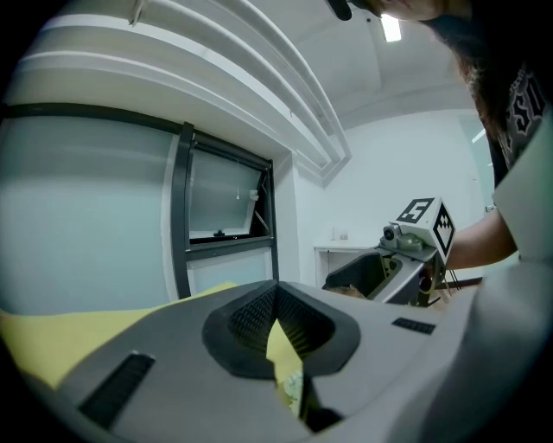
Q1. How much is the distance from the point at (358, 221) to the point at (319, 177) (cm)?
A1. 83.1 centimeters.

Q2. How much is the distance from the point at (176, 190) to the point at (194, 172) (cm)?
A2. 32.7 centimeters.

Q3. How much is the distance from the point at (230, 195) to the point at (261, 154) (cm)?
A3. 50.9 centimeters.

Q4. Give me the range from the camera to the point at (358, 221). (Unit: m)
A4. 1.604 meters.

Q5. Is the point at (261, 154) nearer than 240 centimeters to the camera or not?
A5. Yes.

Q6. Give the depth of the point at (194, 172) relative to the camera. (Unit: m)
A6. 0.891 meters.

